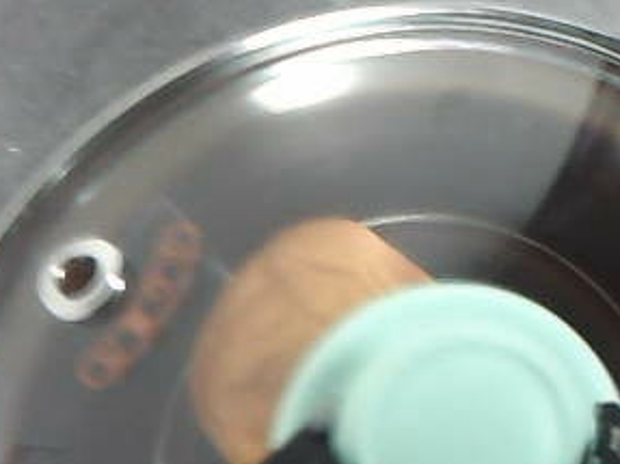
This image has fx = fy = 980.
Along the viewing direction, how far away is the lid at pixel 413,335? Answer in meters. Round it.
0.11 m
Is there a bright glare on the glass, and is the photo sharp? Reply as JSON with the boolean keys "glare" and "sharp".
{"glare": true, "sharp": false}
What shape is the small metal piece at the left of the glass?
It is a round ring with a hole in the middle.
Find the depth of the potato at pixel 284,320. Answer in meters. Round it.
0.17 m
what is distance of the spot at pixel 407,238 to the camera
Answer in meters. Round it.
0.18 m
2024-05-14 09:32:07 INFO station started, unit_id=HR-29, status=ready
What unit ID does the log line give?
HR-29
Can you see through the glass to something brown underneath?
Yes, you can.
